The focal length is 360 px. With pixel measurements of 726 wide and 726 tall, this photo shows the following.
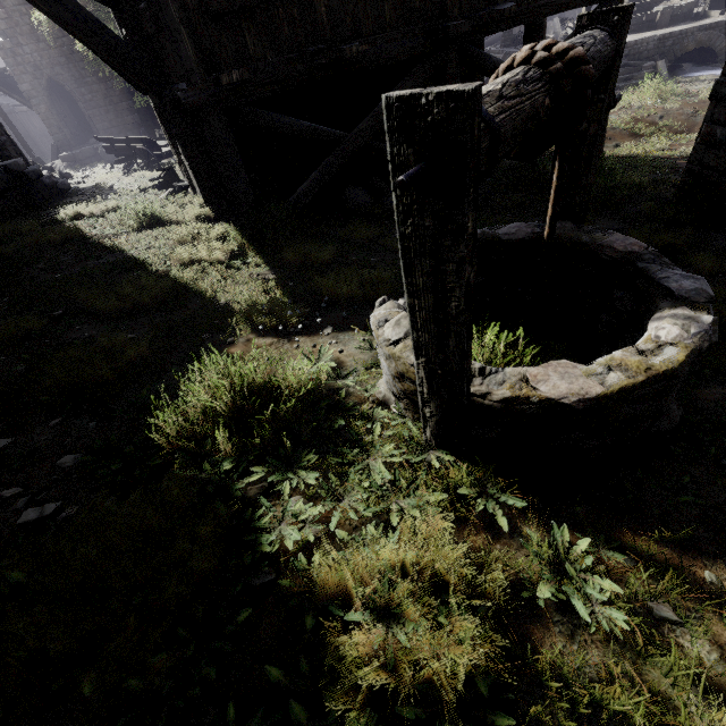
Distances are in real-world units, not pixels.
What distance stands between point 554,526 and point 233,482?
1721mm

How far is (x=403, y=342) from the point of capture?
218cm

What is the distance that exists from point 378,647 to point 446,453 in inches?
42.4

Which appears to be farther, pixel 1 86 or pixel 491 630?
pixel 1 86

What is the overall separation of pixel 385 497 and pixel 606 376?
4.12ft

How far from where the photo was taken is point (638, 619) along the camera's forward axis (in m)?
1.33

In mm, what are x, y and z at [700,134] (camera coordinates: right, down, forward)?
(6130, -4152, 6594)

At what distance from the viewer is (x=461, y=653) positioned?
125 cm

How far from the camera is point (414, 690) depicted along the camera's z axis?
1267 millimetres

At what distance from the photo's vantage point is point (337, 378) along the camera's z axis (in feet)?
9.87

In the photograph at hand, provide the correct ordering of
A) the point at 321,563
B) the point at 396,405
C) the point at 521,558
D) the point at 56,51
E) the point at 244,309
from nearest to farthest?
1. the point at 521,558
2. the point at 321,563
3. the point at 396,405
4. the point at 244,309
5. the point at 56,51

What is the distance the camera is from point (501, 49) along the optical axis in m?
24.2

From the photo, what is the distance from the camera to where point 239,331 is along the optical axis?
12.7 feet

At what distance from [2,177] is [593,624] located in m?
14.8

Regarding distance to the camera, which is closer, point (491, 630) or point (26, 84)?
point (491, 630)

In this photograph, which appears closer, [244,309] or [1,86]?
[244,309]

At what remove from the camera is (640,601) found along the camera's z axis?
1498 millimetres

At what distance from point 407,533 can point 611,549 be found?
970 mm

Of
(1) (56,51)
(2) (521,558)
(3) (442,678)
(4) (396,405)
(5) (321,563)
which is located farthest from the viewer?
(1) (56,51)

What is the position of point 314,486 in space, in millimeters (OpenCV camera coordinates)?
(-278, 709, 2092)

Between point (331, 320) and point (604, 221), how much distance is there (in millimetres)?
6594

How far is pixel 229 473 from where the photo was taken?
2203 millimetres

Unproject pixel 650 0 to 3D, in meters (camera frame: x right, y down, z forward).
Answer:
(15.03, -18.94, 18.97)
